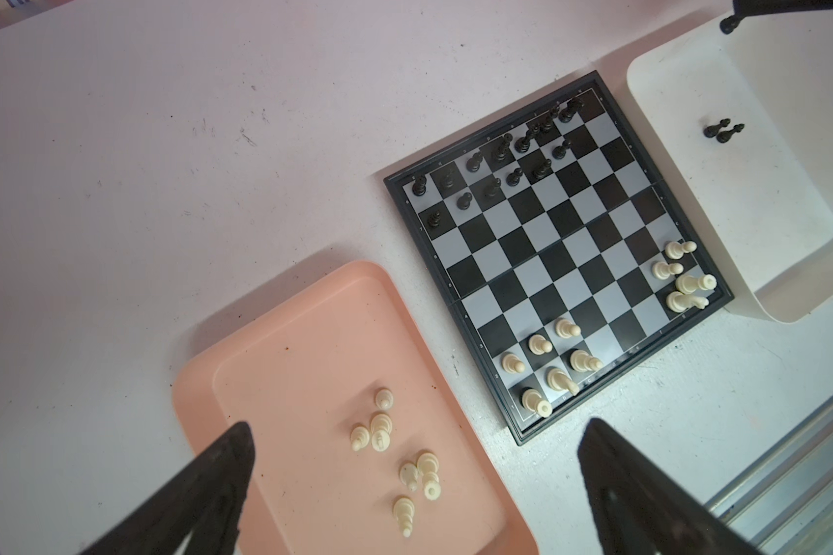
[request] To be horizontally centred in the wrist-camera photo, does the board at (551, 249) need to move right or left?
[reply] left
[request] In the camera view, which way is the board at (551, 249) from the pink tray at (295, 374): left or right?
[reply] right
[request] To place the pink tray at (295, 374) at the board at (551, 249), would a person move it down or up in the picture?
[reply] up
